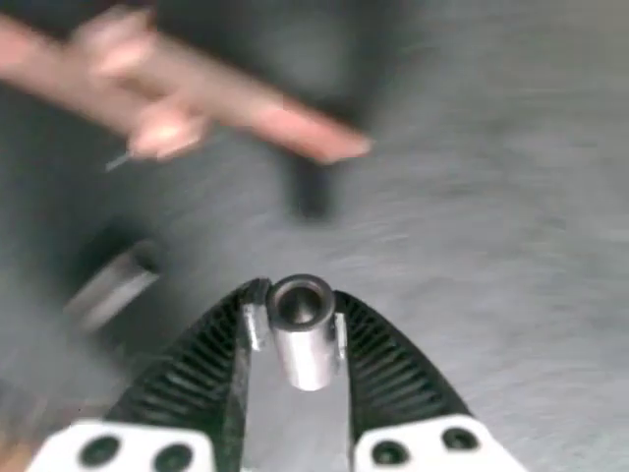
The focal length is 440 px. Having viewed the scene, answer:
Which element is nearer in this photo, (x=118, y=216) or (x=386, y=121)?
(x=386, y=121)

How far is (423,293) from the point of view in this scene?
17.2 centimetres

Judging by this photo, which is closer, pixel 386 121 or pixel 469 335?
pixel 386 121

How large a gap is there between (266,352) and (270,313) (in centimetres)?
8.0

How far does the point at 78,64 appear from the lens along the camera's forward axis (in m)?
0.131

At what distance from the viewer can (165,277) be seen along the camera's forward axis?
0.174 metres

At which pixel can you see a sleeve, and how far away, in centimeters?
[302,330], 11.7 centimeters

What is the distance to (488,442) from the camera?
76 mm

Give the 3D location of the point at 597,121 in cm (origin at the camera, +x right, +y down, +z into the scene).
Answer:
(8.2, -3.5, 13.5)

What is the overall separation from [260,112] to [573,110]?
94 millimetres

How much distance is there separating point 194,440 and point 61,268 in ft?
0.424

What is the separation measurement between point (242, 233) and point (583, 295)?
13.1 cm

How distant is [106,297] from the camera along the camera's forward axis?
6.60 inches

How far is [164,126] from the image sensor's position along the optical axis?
0.131 metres

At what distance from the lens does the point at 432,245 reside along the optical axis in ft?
0.525

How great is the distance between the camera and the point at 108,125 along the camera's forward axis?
0.143 metres

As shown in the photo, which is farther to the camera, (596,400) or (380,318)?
(596,400)

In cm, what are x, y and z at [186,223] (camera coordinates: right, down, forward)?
(-5.1, -0.5, 16.1)
